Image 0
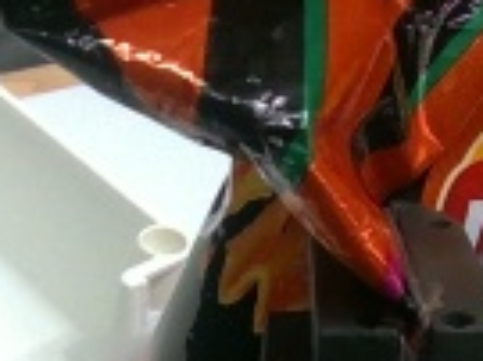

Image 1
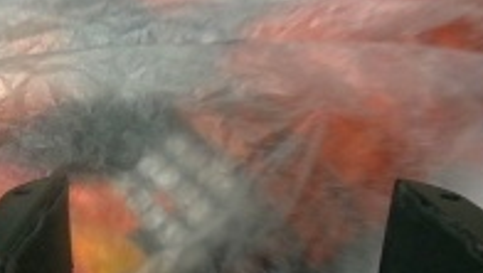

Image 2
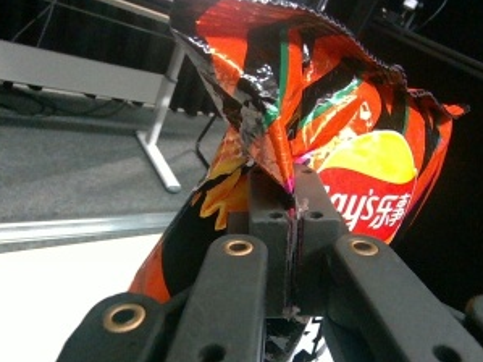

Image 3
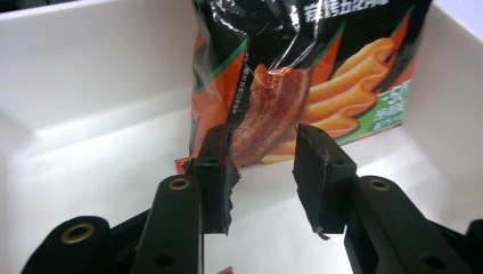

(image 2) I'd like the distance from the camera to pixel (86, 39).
~166cm
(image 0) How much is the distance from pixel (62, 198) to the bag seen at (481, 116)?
~23cm
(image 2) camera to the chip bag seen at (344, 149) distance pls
~12cm
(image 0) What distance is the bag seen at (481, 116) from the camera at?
~11cm
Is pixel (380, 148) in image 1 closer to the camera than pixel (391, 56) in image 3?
No
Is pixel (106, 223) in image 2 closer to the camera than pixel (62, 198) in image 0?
No
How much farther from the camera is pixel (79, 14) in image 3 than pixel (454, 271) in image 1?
5cm
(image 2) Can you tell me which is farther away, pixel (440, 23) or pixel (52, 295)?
Pixel (440, 23)
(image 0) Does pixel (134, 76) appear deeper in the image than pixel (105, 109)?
No
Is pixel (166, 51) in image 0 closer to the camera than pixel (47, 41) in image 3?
Yes
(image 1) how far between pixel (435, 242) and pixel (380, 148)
~10cm
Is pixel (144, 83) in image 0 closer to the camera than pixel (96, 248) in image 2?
Yes
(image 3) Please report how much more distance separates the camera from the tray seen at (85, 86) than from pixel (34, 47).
~3cm
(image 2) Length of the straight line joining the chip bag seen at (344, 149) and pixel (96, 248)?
~22cm
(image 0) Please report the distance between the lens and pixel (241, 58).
~9cm
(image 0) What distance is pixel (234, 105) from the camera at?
~9cm
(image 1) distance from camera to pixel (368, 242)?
~18cm
